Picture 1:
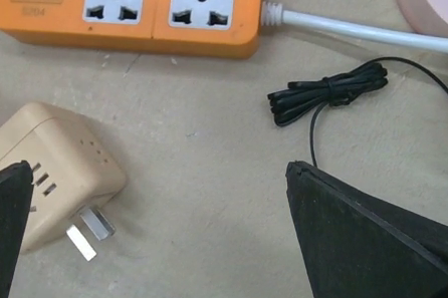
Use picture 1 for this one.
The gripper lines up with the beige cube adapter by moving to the left.
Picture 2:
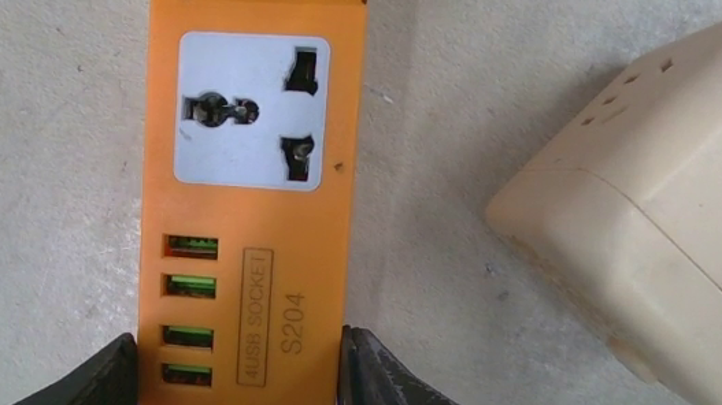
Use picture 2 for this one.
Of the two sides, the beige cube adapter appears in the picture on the right.
